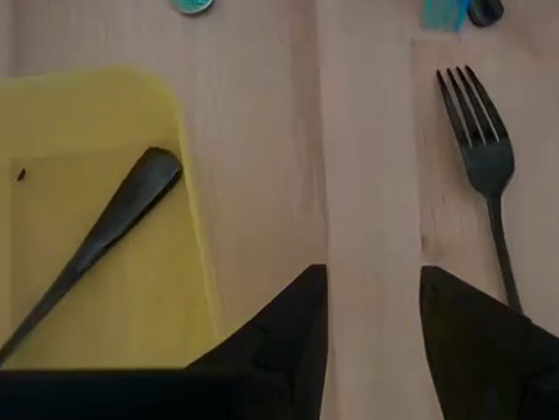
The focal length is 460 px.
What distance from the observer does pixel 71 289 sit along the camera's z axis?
0.705 ft

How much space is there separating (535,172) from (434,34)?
9.1cm

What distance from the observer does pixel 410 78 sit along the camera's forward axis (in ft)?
0.747

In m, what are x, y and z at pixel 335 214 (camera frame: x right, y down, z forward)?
(0.028, 0.002, 0.222)

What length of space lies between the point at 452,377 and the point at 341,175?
0.492 ft

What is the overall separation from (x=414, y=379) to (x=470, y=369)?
15.9 cm

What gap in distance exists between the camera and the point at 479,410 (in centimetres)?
7.0

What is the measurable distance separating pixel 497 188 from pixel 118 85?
0.187 meters

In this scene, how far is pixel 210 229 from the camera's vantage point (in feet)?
0.719

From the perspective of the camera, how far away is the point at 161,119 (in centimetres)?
22.2

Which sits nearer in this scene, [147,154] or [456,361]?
[456,361]

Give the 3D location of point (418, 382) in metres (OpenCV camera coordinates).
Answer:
(0.069, 0.086, 0.218)

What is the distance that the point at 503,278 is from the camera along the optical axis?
0.221 meters

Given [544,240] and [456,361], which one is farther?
[544,240]

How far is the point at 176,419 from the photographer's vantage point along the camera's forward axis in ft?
0.122

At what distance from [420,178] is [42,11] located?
194mm

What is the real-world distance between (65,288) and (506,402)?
19.6 centimetres

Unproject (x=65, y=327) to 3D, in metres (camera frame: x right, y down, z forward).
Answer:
(-0.093, 0.052, 0.214)

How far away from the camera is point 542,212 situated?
0.740ft

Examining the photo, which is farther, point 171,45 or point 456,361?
point 171,45

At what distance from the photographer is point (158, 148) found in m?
0.218
